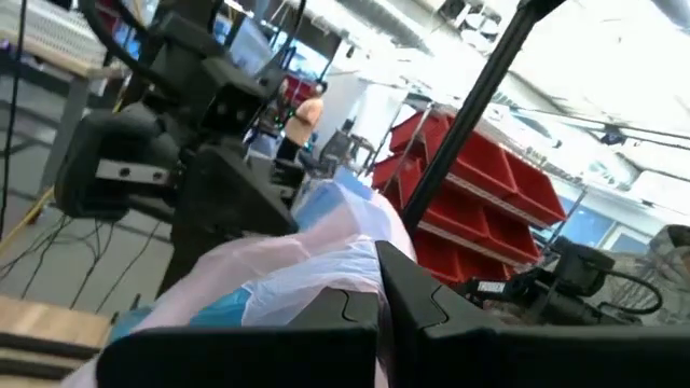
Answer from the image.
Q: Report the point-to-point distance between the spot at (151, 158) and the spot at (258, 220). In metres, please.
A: 0.080
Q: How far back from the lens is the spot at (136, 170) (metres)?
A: 0.216
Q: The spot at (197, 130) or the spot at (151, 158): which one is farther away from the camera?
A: spot at (197, 130)
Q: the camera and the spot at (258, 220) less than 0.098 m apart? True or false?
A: False
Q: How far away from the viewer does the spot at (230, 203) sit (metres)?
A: 0.239
